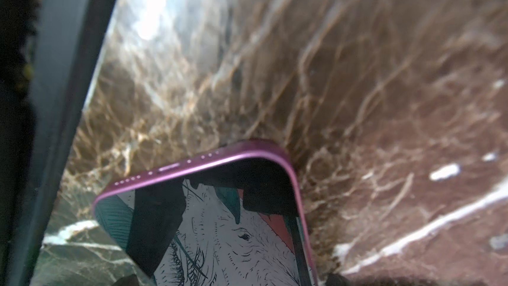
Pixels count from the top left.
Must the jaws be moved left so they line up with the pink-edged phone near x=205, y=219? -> Yes.
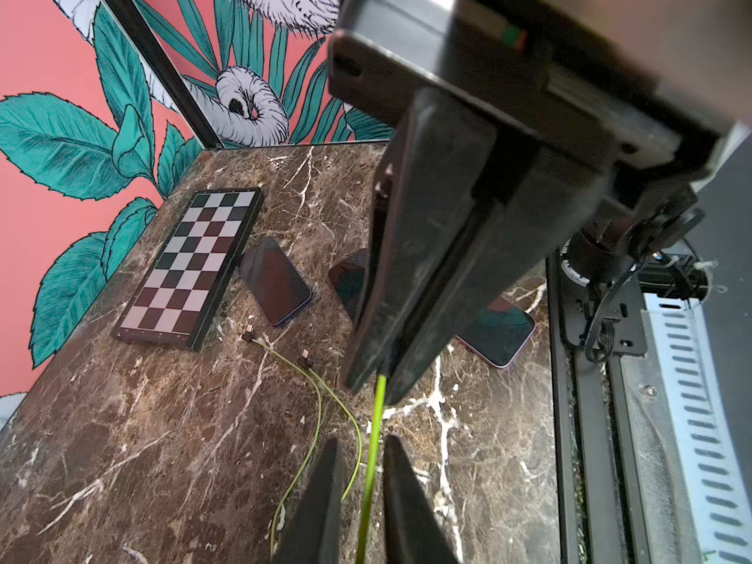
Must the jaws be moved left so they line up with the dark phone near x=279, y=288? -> Yes.
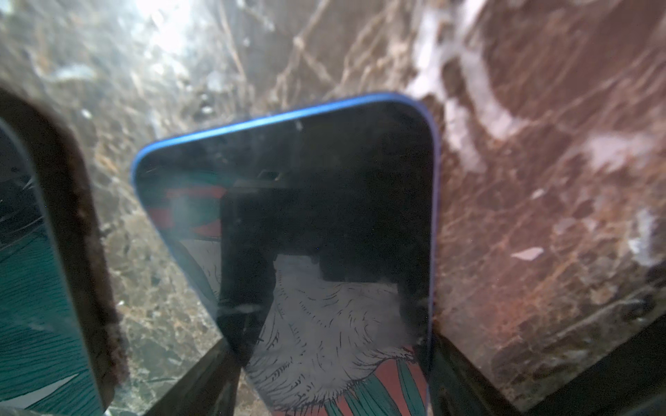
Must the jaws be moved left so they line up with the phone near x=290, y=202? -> Yes.
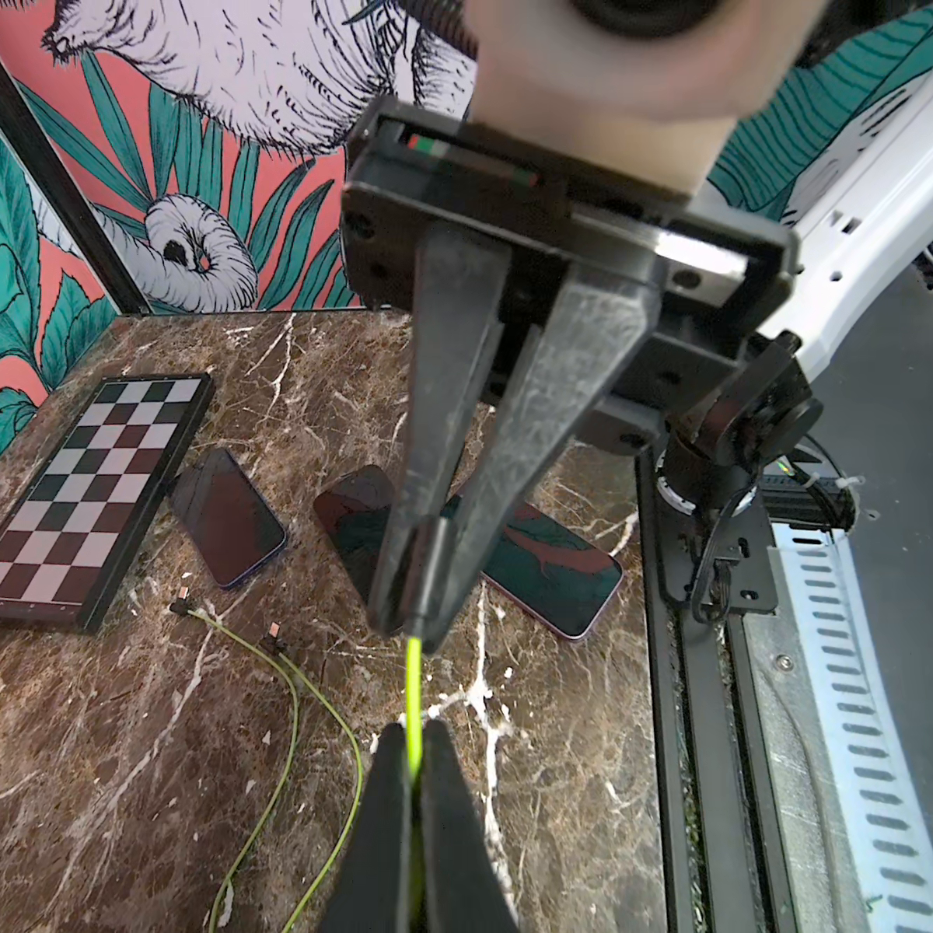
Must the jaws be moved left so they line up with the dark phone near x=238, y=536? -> Yes.
